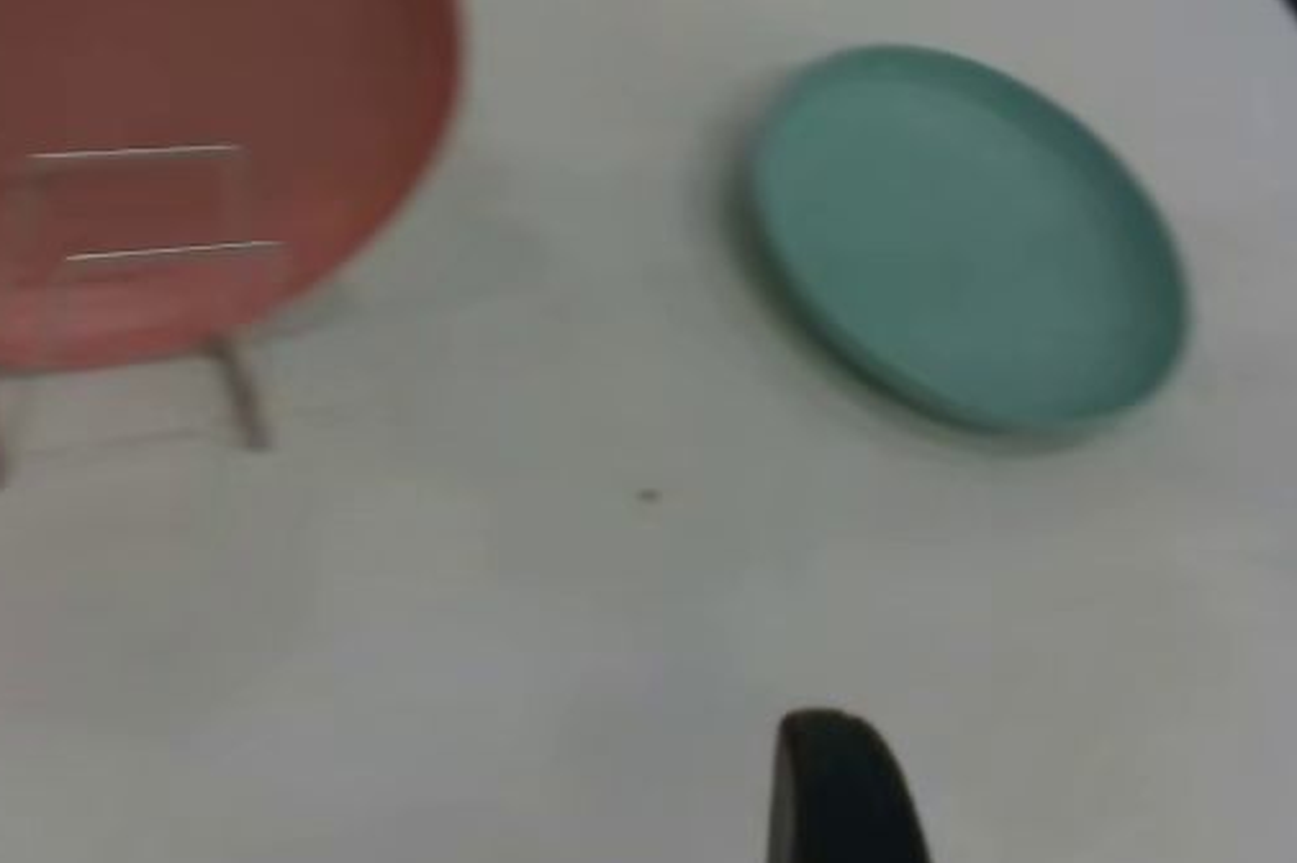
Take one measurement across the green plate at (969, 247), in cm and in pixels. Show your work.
True size ≈ 19.2 cm
Opposite edges: (773, 114), (1164, 375)
Apparent size = √((1164 − 773)² + (375 − 114)²) = 470 px
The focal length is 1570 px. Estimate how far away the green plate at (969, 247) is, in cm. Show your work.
Depth = focal length × true size ÷ apparent size = 1570 × 19.2 ÷ 470 = 64.1 cm
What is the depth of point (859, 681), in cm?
53.1
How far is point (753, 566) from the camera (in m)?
0.55
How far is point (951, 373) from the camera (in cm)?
62.0
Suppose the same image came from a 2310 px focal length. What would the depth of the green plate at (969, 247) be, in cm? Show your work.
Depth = focal length × true size ÷ apparent size = 2310 × 19.2 ÷ 470 = 94.4 cm
